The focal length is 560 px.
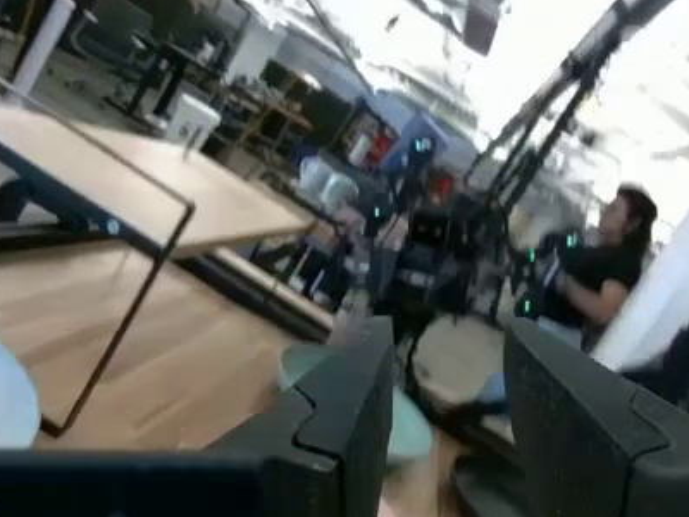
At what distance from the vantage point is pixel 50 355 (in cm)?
46.9

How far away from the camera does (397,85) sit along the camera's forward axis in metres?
4.452

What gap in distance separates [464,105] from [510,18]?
0.755 meters

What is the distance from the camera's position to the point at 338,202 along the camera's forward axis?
215.6 centimetres

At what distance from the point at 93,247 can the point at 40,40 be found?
4.097 metres

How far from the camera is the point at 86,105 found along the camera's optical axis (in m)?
4.280

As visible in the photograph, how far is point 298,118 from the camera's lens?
4404mm

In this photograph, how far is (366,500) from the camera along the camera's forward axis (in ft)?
0.245

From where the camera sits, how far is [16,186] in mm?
677

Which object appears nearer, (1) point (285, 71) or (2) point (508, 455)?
(2) point (508, 455)

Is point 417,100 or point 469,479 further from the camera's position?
point 417,100

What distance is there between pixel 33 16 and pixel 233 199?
4.258 m

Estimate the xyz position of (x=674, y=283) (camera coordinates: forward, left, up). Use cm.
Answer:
(332.0, -208.9, -16.0)

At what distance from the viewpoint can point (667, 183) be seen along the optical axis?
12.811 ft

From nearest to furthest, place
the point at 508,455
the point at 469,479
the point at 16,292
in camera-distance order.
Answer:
the point at 16,292, the point at 469,479, the point at 508,455

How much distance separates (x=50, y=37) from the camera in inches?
161.17

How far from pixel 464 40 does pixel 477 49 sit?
130 millimetres

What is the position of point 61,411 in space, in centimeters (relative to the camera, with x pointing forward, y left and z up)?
(41.8, 19.8, -10.7)

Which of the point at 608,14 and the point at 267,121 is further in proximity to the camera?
the point at 267,121

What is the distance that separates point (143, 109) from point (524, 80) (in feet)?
9.855

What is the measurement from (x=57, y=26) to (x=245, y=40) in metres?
1.286

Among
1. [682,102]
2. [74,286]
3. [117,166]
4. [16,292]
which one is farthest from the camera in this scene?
[682,102]

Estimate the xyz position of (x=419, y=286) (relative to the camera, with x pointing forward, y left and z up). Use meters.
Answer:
(0.613, -0.084, -0.031)
